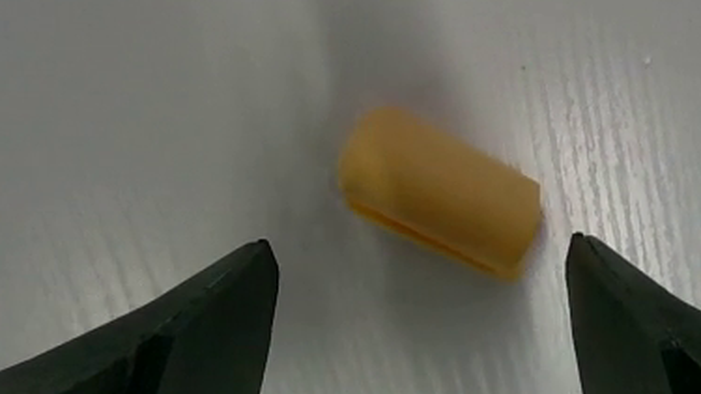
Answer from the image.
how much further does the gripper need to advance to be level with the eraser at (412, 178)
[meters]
0.008
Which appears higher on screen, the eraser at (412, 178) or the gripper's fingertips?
the eraser at (412, 178)
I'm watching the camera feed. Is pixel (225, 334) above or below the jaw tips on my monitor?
below
